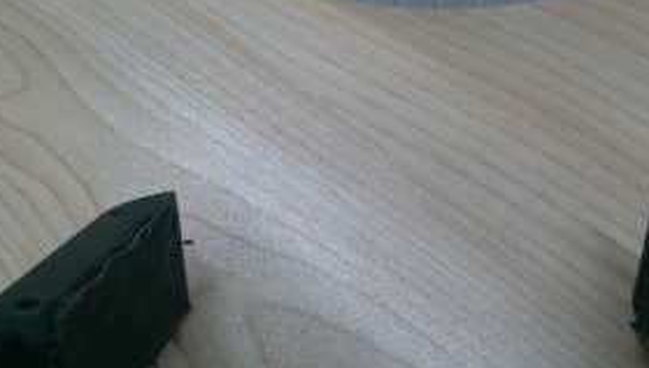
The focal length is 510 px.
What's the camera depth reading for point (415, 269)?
Somewhere near 0.099 m.
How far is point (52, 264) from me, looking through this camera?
It's roughly 0.067 m from the lens.
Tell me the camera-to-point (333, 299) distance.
0.098 m or so.
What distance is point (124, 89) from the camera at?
Looks like 0.126 m.
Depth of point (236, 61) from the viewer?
It's 0.128 m away.
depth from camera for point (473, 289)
The camera is 0.096 m from point (473, 289).
